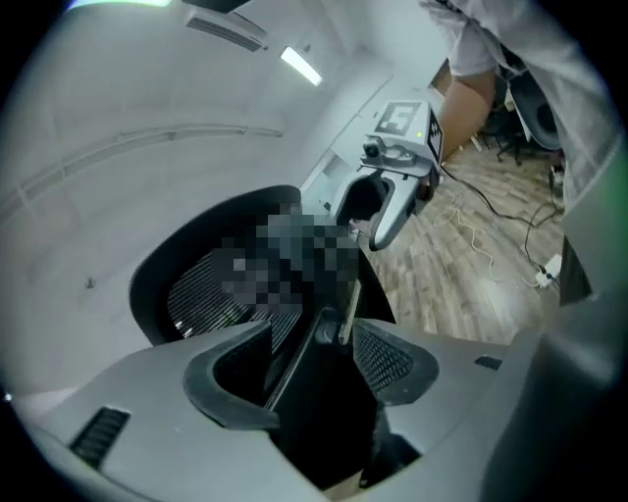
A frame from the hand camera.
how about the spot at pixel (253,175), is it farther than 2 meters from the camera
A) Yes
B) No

A

